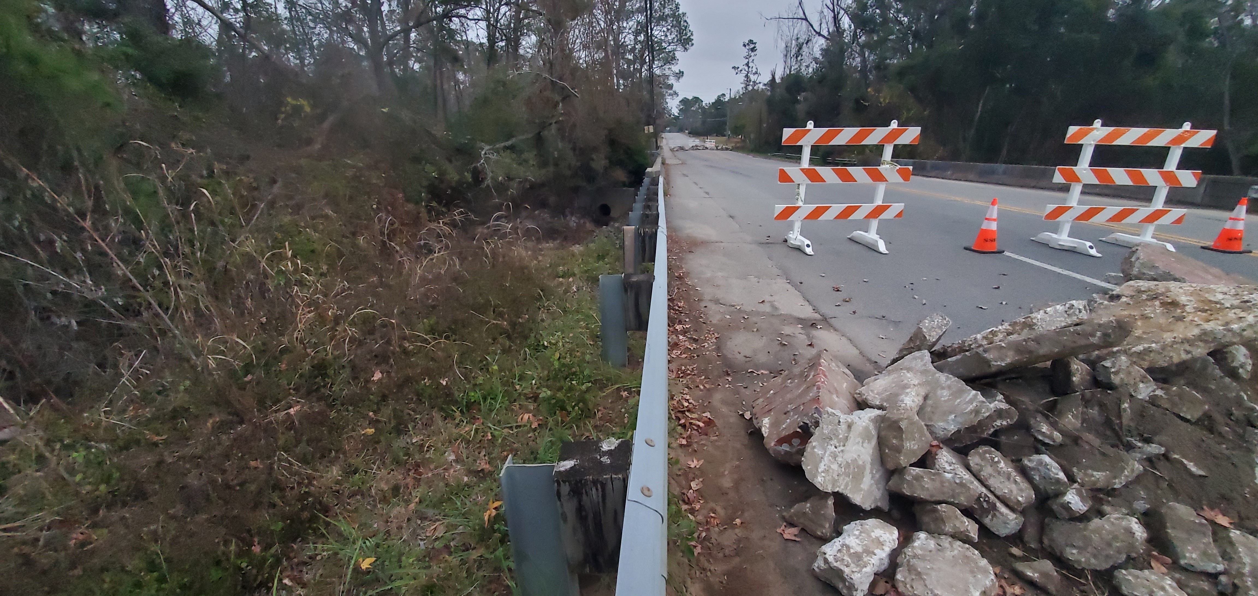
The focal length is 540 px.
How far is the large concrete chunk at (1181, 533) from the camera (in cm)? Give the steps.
Edges: (1171, 502), (1196, 571)
Real size: about 31.1 cm
Apparent size = sqrt((1196 - 1171)^2 + (571 - 502)^2) = 73 px
Distance = focal length * real size / apparent size = 540 * 31.1 / 73 = 230.1 cm
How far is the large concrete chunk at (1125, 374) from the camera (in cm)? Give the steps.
Edges: (1096, 367), (1156, 387)
Real size: about 35.4 cm
Apparent size = sqrt((1156 - 1096)^2 + (387 - 367)^2) = 63 px
Distance = focal length * real size / apparent size = 540 * 35.4 / 63 = 303.4 cm
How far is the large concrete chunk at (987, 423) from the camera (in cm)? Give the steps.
Edges: (995, 389), (950, 448)
Real size: about 37.4 cm
Apparent size = sqrt((995 - 950)^2 + (448 - 389)^2) = 74 px
Distance = focal length * real size / apparent size = 540 * 37.4 / 74 = 272.9 cm
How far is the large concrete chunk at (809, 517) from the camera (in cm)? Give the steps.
Edges: (784, 516), (835, 516)
Real size: about 23.4 cm
Apparent size = 835 - 784 = 51 px
Distance = focal length * real size / apparent size = 540 * 23.4 / 51 = 247.8 cm
